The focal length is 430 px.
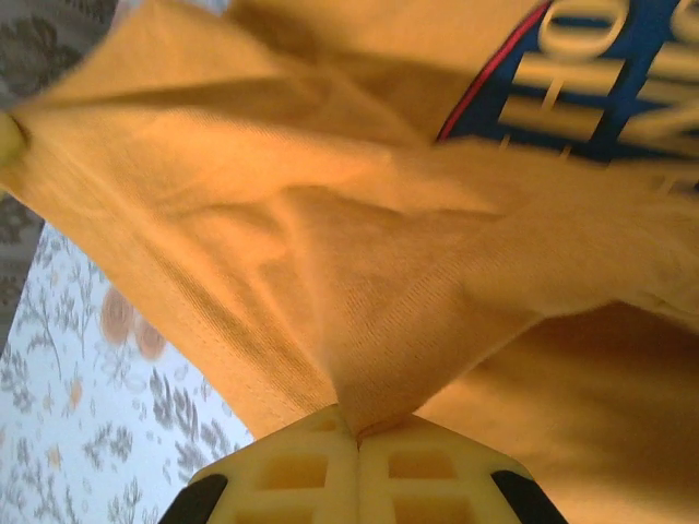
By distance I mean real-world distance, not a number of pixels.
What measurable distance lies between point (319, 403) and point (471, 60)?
12.6 centimetres

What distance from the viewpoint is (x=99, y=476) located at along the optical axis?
0.249 metres

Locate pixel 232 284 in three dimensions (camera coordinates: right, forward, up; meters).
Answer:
(-0.036, 0.128, -0.007)

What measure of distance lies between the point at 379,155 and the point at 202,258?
6.2 centimetres

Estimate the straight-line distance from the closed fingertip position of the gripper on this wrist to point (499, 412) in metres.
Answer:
0.045

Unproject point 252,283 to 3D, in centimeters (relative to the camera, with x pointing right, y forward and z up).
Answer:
(-3.0, 12.7, -0.6)

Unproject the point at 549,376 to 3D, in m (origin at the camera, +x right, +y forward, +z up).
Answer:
(0.053, 0.114, -0.031)

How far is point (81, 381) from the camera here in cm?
27.6

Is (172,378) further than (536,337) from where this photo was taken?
Yes

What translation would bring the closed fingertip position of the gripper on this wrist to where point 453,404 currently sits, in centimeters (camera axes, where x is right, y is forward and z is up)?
(2.7, 2.5, -0.4)

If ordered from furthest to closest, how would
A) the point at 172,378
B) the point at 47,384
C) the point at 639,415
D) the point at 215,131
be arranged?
the point at 47,384 → the point at 172,378 → the point at 215,131 → the point at 639,415

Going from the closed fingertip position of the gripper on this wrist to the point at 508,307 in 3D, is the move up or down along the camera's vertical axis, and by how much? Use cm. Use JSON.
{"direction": "up", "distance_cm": 2.6}

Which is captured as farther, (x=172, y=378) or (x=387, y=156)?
(x=172, y=378)

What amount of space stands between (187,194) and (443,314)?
9.1 centimetres

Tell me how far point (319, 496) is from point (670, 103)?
127 mm

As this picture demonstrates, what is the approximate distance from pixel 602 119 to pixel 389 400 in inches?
3.99

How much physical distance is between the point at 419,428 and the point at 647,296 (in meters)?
0.063

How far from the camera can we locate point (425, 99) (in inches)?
6.20

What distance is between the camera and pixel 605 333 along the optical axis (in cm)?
11.4

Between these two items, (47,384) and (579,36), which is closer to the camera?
(579,36)

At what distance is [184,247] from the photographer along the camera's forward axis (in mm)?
132

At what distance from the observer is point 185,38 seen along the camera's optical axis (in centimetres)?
15.5

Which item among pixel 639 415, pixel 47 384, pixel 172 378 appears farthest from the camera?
pixel 47 384

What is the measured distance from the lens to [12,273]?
403 millimetres

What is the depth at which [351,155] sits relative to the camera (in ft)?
0.398

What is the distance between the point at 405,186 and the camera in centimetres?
11.7

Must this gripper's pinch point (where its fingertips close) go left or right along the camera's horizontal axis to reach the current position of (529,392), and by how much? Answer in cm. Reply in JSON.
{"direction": "right", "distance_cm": 4.6}
